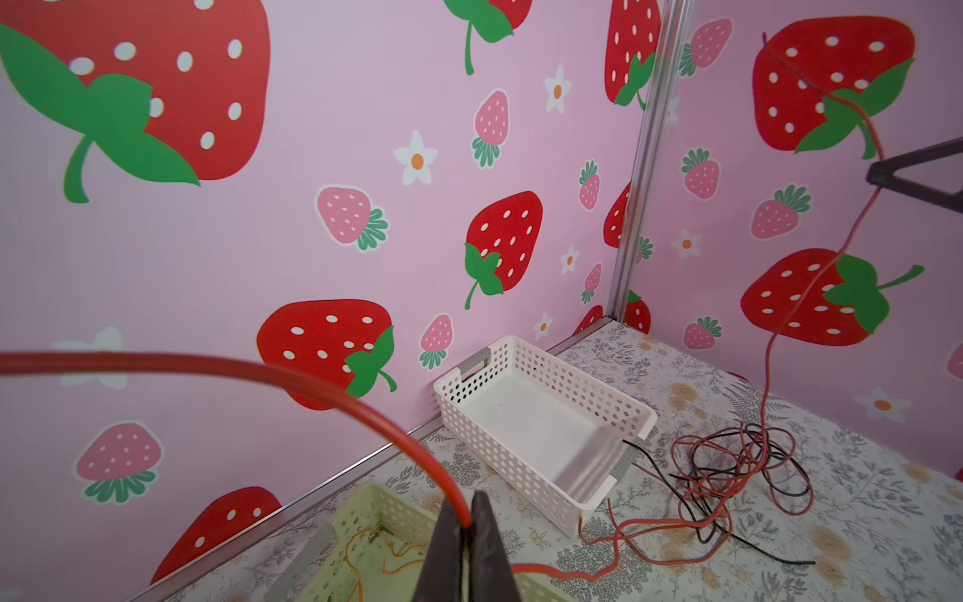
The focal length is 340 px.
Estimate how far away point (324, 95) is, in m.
0.36
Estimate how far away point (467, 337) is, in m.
0.62
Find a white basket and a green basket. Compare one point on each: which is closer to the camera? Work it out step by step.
White basket: pixel (543, 421), depth ≈ 59.9 cm
Green basket: pixel (376, 508), depth ≈ 44.1 cm
Comparison: 44.1 < 59.9
Closer to the camera: green basket
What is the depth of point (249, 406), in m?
0.43
